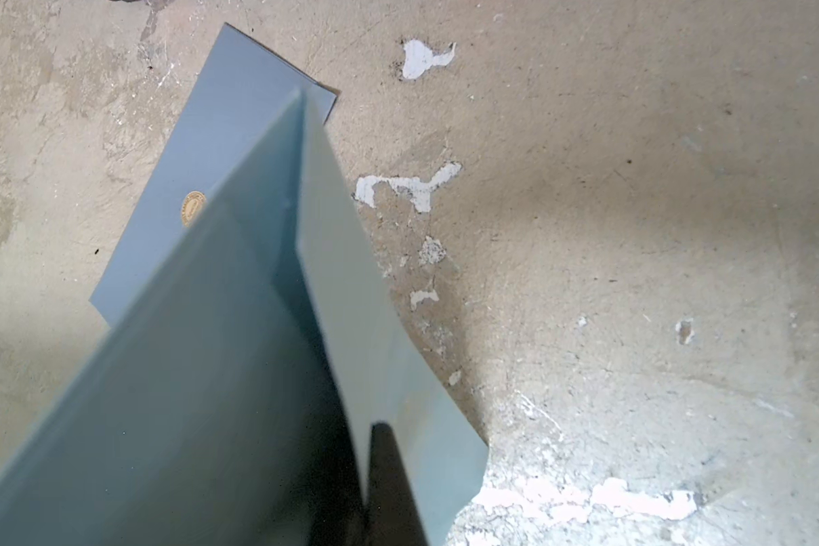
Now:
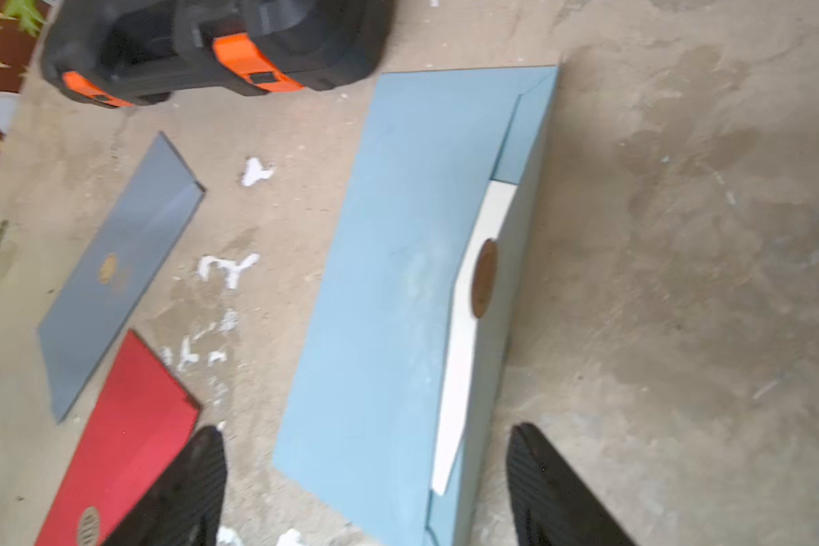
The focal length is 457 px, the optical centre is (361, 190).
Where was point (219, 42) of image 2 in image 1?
out of view
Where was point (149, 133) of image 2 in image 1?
[205, 28]
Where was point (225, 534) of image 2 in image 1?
[500, 496]
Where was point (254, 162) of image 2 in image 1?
[415, 46]
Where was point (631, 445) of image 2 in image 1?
out of view
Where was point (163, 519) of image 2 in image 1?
on the gripper
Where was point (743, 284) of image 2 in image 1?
out of view
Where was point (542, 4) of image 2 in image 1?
out of view
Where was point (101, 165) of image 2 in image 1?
[129, 81]
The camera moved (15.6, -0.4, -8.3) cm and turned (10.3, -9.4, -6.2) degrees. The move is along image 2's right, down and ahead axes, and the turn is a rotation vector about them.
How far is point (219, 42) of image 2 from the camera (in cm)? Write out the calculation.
Match in image 1: out of view, so can't triangulate
Depth ≈ 28.5 cm
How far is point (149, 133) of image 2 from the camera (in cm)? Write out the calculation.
Match in image 1: (205, 28)
Lens distortion: small, but non-square pixels can throw off triangulation
Depth ≈ 43.5 cm
